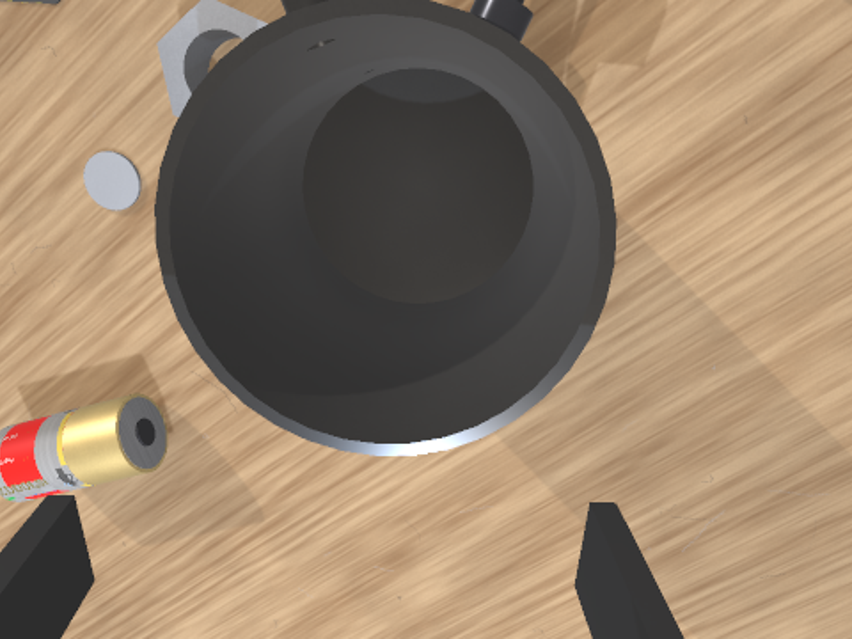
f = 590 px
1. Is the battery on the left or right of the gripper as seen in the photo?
left
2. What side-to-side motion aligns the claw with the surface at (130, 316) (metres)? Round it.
left: 0.10 meters
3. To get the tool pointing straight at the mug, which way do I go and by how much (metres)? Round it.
right: 0.01 meters; up: 0.03 meters
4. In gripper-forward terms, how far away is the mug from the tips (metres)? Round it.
approximately 0.13 meters
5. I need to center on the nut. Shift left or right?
left
